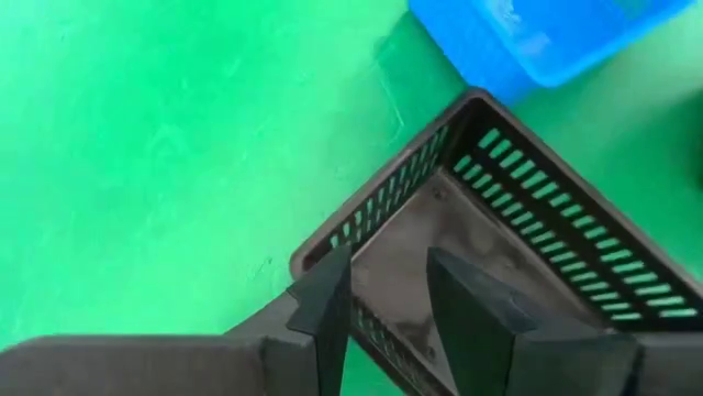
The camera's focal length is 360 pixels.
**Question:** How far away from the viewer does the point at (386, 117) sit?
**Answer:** The depth is 200 millimeters.

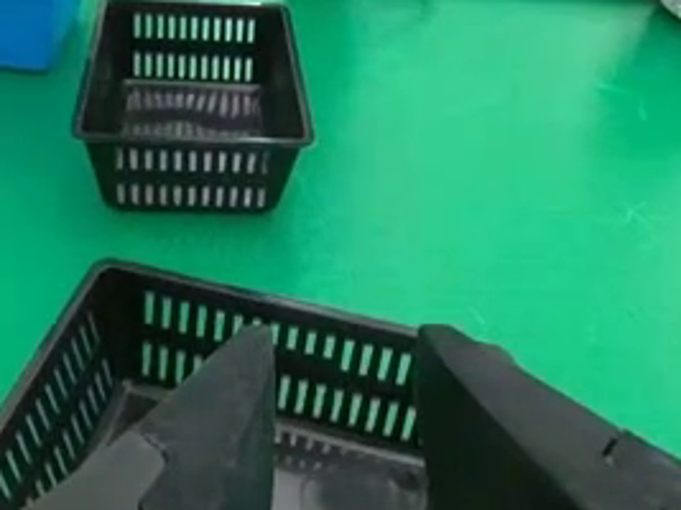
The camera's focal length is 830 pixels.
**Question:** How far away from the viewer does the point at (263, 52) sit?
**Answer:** The depth is 486 millimeters.

